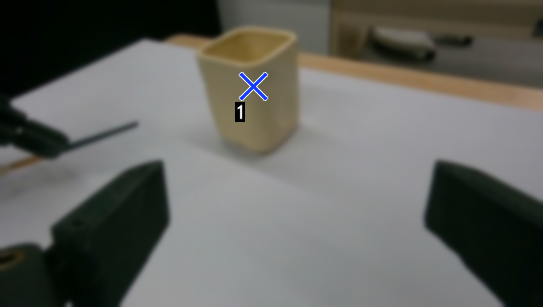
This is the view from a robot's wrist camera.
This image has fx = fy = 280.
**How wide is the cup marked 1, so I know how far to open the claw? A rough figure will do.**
About 10 centimeters, judging by the image.

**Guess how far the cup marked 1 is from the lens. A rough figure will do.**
I'd estimate 25 centimeters.

